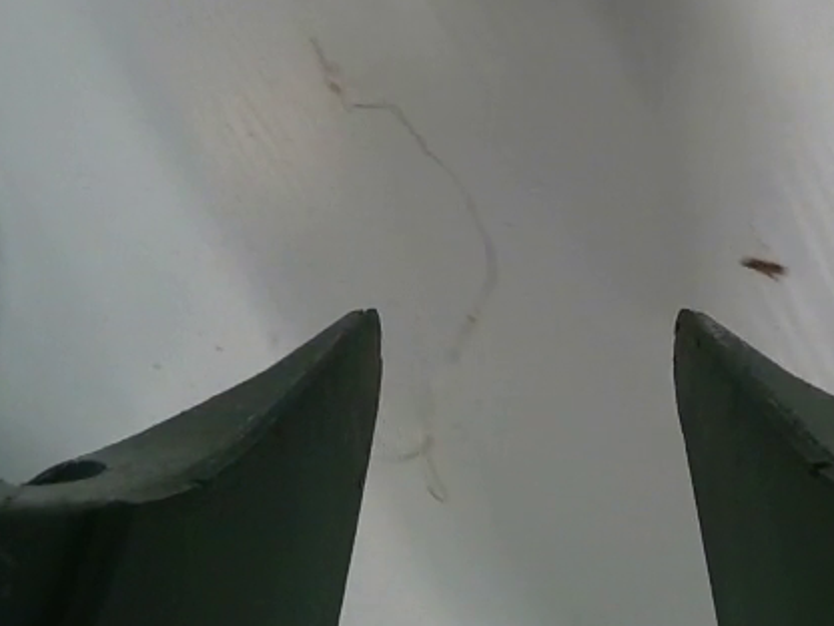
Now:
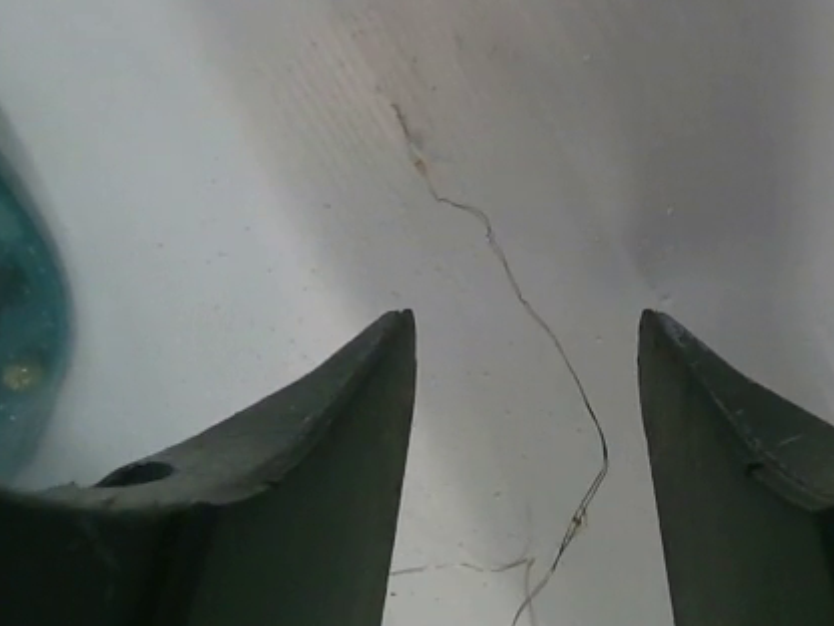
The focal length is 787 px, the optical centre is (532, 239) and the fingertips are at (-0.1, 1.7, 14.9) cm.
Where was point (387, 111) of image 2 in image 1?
[305, 46]
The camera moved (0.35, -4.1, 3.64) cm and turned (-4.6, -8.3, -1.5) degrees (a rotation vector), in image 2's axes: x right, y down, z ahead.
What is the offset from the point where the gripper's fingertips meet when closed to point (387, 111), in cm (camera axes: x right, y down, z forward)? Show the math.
Match in image 1: (305, 46)
Lens distortion: small
Without the rotation = (305, 46) rotated by (4.6, 8.3, 1.5) degrees = (426, -20)
Parallax in y = -20 − 111 = -131 px
Pixels from centre = -20 − 239 = -259 px
Depth = (focal length × move down − pixels from centre × move ahead) / parallax = (787 × (-4.1) − (-259) × 3.64) / (-131) = (-3226.7 − (-942.76)) / (-131) = -2283.94 / (-131) = 17.4 cm
Right of the camera = (x − centre x) × depth / focal length = (387 − 532) × 17.4 / 787 = -3.2 cm
Down from the camera = (y − centre y) × depth / focal length = (111 − 239) × 17.4 / 787 = -2.8 cm
Offset = (right, down, depth) − fingertips = (-3.2, -2.8, 17.4) − (-0.1, 1.7, 14.9) = (-3.1, -4.5, 2.5) cm
Between the fingers? no
